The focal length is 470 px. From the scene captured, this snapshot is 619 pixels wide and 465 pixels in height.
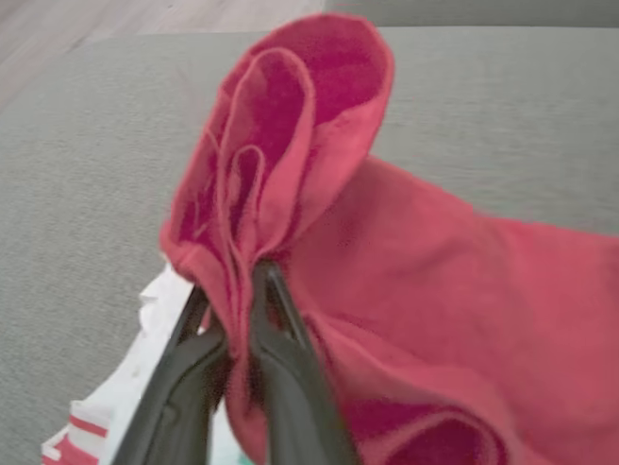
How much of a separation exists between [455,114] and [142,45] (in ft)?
1.029

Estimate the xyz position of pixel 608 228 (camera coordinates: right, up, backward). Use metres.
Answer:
(0.125, 0.003, -0.221)

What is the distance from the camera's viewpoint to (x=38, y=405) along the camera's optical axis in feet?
0.751

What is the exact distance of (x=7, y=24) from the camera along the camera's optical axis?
1490 millimetres

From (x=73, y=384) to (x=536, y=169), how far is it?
0.835ft

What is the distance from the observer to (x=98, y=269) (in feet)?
0.872

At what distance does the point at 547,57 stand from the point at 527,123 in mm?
64

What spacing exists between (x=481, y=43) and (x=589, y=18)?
0.174m

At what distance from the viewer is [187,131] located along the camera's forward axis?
0.322 m

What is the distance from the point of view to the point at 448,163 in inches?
10.16

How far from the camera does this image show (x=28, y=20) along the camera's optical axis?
146.1 cm

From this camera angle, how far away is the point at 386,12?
484mm

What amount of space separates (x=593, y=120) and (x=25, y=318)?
330 mm

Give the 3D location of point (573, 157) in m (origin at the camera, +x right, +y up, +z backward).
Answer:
(0.126, 0.037, -0.246)

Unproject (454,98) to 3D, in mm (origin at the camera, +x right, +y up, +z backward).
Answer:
(85, 79, -288)

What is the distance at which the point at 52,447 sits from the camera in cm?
20.8

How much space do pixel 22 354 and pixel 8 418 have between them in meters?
0.033

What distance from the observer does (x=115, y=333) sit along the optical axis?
240mm
